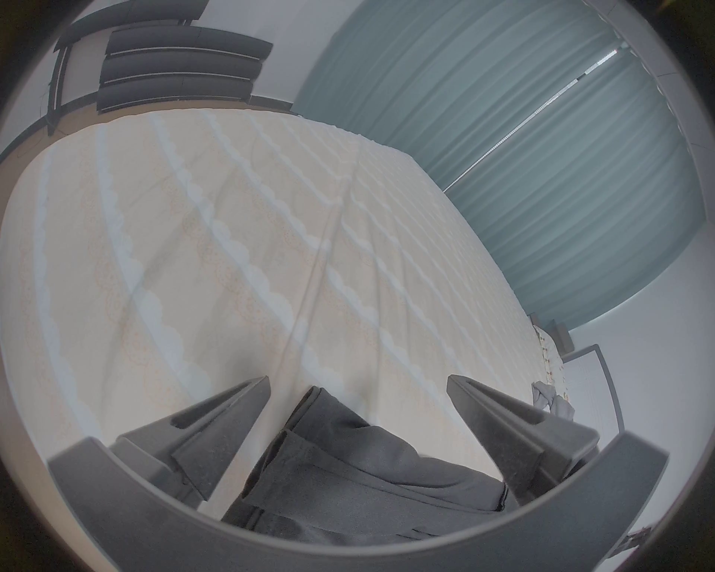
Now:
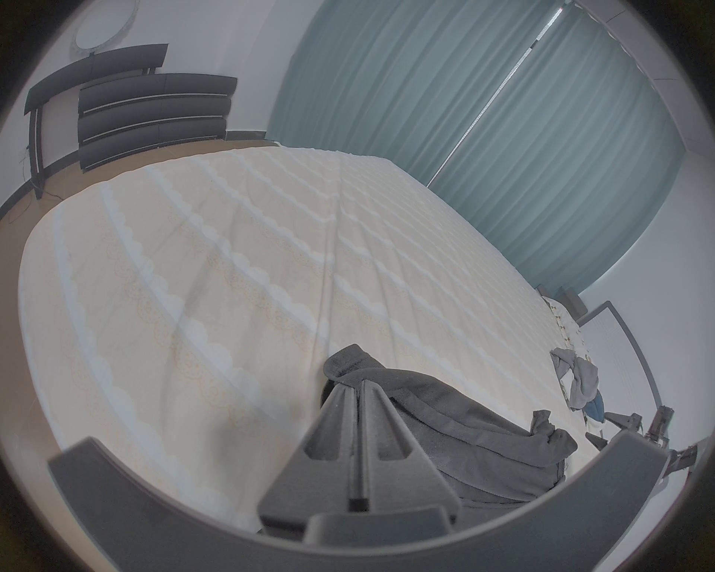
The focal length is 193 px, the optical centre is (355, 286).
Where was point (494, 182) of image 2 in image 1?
[511, 202]
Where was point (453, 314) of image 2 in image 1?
[447, 331]
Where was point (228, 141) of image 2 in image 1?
[250, 105]
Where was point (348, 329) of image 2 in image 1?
[330, 334]
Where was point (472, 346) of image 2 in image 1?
[460, 370]
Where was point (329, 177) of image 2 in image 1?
[344, 158]
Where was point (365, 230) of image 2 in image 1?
[371, 222]
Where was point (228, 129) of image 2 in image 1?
[253, 93]
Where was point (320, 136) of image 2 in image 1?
[345, 118]
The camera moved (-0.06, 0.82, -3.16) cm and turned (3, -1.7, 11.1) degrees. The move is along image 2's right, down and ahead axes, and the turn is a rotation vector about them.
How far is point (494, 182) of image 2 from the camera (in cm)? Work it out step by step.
Same point in image 1: (511, 202)
Lens distortion: too large to triangulate
Depth by eye ≈ 108.4 cm
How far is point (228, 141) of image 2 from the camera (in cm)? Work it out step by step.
Same point in image 1: (250, 105)
Lens distortion: too large to triangulate
Depth by eye ≈ 132.3 cm
